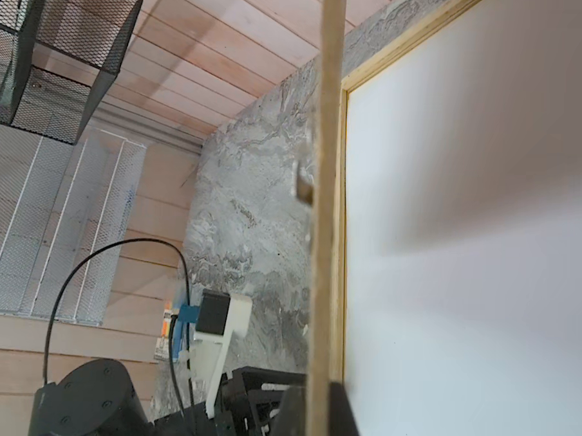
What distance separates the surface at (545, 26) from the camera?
About 32.4 cm.

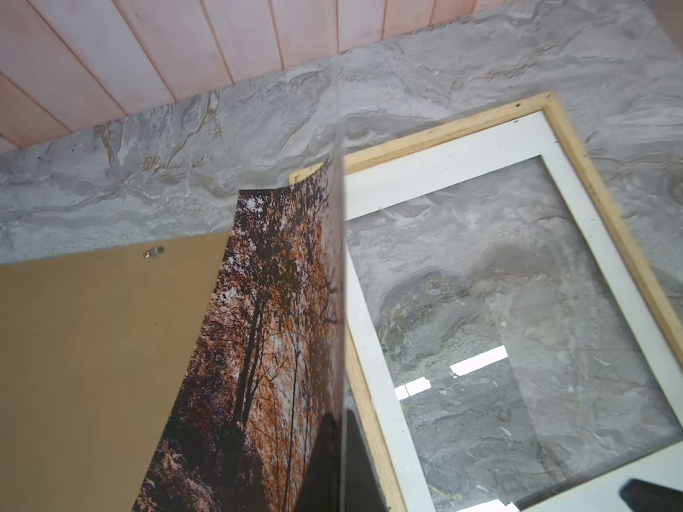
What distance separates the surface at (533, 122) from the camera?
About 36.2 cm.

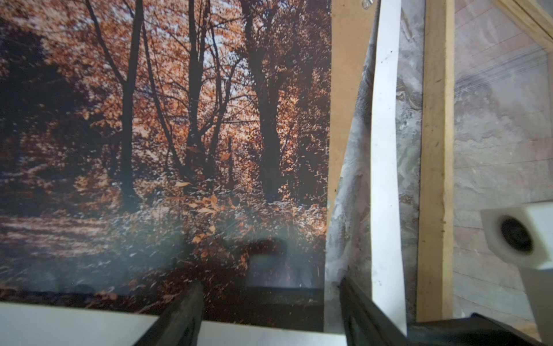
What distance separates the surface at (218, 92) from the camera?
About 12.3 cm.

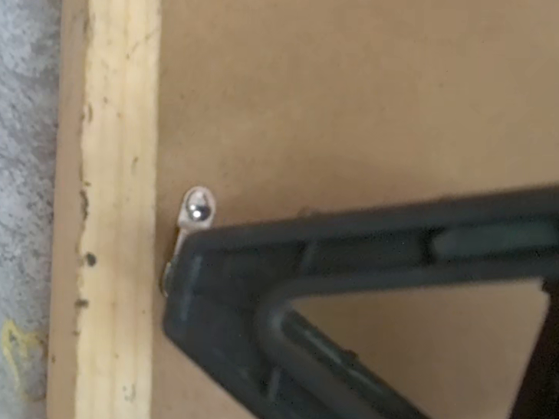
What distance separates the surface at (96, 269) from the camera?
About 7.9 cm.

